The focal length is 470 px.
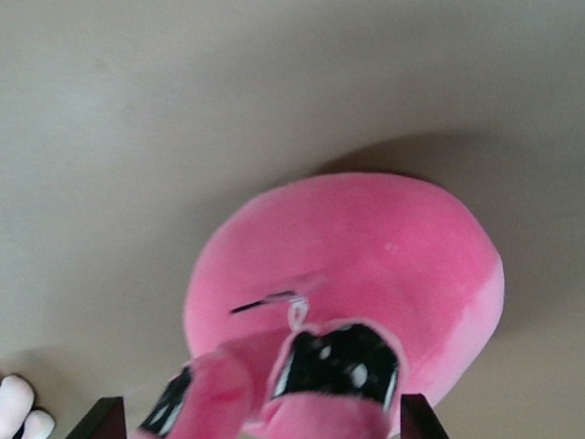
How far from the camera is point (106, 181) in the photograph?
365 mm

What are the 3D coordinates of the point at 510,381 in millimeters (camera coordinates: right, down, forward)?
(160, 119, 336)

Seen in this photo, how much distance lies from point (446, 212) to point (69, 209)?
30.7 centimetres

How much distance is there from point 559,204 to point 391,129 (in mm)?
107

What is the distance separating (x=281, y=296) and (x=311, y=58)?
0.145 metres

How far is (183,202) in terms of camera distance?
13.84 inches

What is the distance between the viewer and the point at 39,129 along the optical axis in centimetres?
36.2

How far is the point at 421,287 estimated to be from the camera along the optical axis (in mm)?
207

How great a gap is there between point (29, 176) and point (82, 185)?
53mm

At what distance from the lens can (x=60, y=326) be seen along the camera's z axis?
0.469 meters

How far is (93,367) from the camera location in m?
0.485

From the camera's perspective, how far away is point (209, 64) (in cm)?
29.7

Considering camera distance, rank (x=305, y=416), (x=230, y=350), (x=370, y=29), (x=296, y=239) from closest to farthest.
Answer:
1. (x=305, y=416)
2. (x=230, y=350)
3. (x=296, y=239)
4. (x=370, y=29)

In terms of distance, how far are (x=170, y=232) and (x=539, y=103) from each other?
10.55 inches

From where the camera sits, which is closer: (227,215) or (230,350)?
(230,350)

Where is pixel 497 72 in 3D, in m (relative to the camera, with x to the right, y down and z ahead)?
(0.109, -0.078, 0.249)

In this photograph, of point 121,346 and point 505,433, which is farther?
point 121,346

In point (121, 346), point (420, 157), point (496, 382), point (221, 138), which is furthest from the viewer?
point (121, 346)

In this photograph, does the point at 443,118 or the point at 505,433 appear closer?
the point at 443,118

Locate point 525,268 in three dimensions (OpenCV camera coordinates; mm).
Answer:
(148, 31, 294)

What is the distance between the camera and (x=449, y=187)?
28.6 centimetres

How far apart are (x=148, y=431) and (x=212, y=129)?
20.4 cm

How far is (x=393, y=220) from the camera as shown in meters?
0.223
